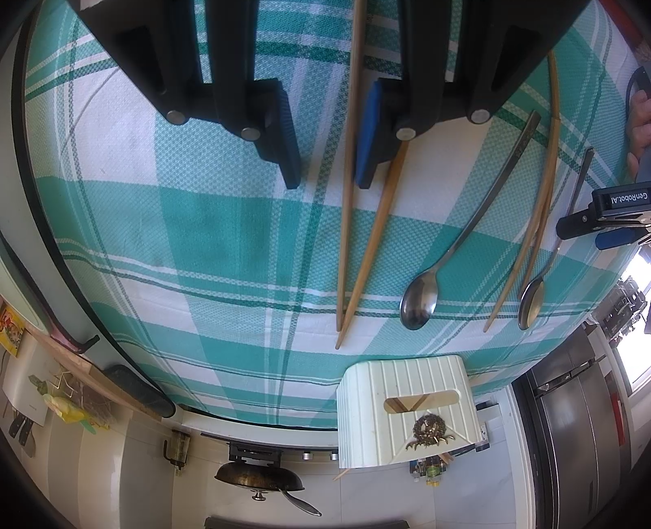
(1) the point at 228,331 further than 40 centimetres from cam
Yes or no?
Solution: No
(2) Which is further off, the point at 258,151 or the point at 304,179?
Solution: The point at 304,179
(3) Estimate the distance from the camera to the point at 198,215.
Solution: 13.6 centimetres
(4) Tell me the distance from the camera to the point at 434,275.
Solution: 17.3 centimetres
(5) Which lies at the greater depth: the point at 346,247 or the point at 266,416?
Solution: The point at 266,416
